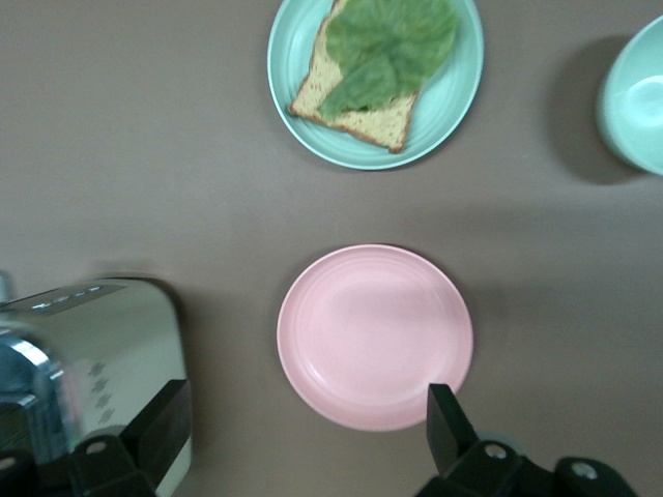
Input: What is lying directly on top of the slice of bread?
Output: A green leaf that looks like lettuce is on top of the bread.
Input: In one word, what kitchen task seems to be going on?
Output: Sandwich-making
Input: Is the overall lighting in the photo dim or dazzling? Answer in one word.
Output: Dim
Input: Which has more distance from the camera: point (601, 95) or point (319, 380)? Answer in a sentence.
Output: Comparing how far point (319, 380) and point (601, 95) are from the camera, the farther is point (319, 380).
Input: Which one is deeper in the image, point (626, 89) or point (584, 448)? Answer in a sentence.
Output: Measured from the camera, the farther of point (584, 448) and point (626, 89) is point (584, 448).
